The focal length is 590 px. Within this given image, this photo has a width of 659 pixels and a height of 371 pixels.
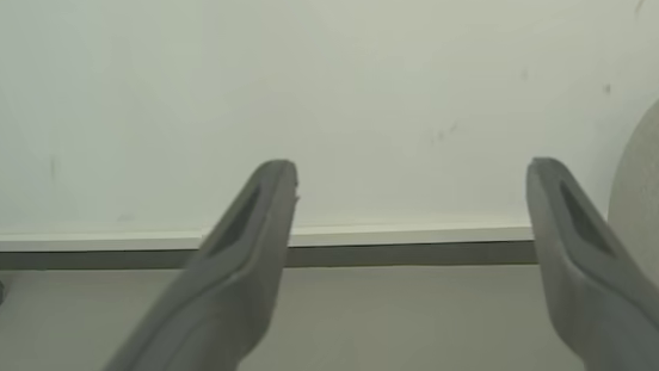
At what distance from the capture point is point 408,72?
2.196 feet

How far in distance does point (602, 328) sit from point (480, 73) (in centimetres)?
60.6

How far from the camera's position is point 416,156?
727 millimetres

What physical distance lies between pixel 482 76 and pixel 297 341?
414 millimetres

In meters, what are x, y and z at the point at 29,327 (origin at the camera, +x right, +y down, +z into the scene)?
(-0.433, 0.207, 0.928)

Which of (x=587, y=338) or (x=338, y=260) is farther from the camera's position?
(x=338, y=260)

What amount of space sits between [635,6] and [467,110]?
21.8cm

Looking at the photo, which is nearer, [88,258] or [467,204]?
[467,204]

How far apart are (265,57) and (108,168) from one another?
31.5 centimetres

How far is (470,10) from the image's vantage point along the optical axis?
0.608 meters

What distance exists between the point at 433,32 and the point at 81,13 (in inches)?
17.07

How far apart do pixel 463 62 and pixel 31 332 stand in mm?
730

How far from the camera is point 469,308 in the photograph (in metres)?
0.739

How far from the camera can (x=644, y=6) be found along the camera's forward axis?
0.550 m

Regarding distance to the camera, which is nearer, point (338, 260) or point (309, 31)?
point (309, 31)

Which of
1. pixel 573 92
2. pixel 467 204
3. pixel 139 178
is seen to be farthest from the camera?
pixel 139 178

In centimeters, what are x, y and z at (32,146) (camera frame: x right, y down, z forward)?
(-41.5, -5.7, 89.4)

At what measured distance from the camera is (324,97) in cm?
72.0

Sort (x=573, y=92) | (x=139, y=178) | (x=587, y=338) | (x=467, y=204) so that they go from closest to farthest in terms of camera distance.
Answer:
(x=587, y=338) → (x=573, y=92) → (x=467, y=204) → (x=139, y=178)

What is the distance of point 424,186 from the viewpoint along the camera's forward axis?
2.451 ft

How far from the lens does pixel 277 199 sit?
0.104m

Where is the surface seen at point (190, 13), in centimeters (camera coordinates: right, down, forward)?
(-16.1, -20.3, 71.0)

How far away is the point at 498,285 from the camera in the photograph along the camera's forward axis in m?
0.755
